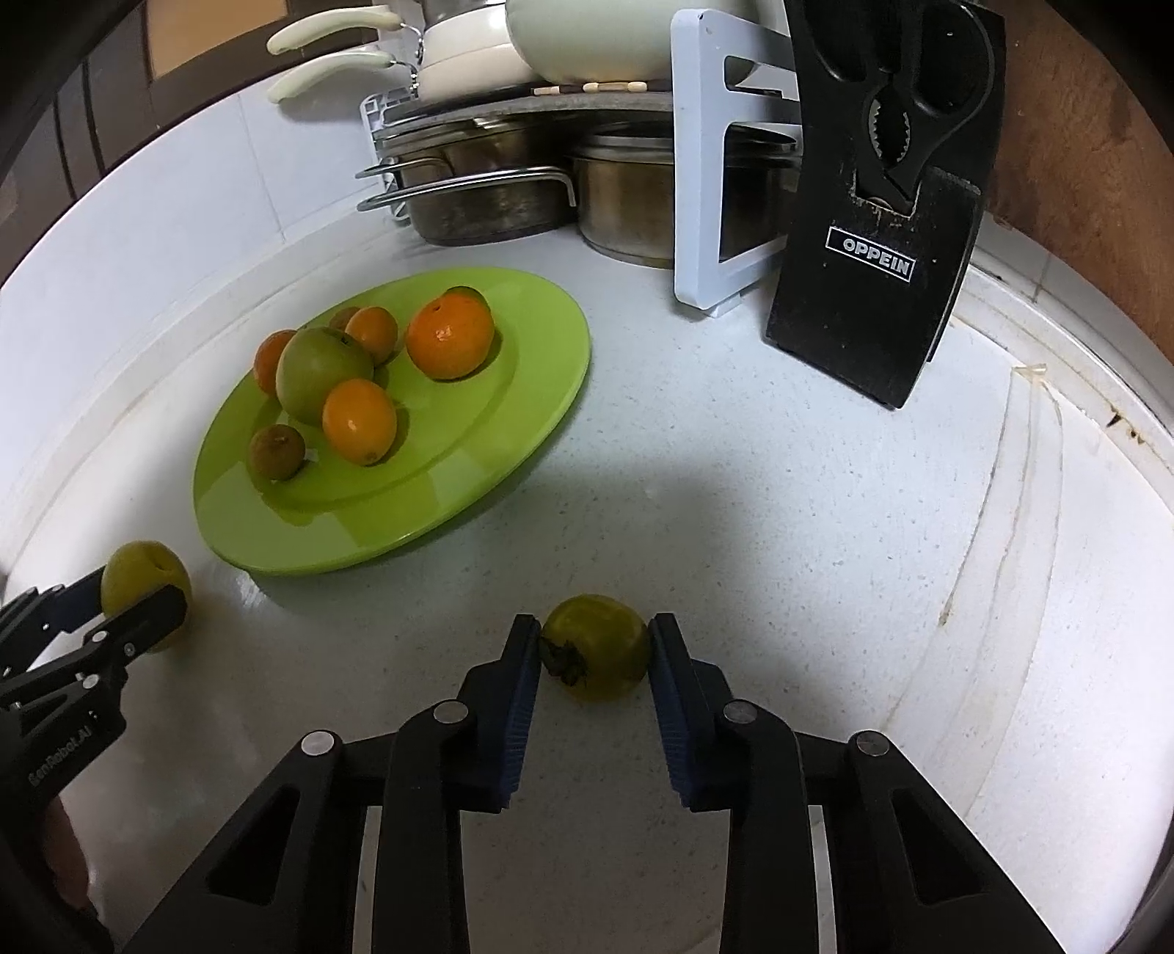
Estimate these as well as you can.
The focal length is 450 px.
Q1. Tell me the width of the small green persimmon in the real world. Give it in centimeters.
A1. About 2.8 cm, judging by the image.

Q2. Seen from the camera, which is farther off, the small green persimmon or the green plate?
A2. The farther one is the green plate.

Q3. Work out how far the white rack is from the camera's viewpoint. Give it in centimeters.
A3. Roughly 15.9 cm.

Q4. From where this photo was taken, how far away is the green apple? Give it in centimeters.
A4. Maybe 16.6 cm.

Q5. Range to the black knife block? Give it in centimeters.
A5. Maybe 13.9 cm.

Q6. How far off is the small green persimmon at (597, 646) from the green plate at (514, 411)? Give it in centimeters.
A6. Estimated: 10.6 cm.

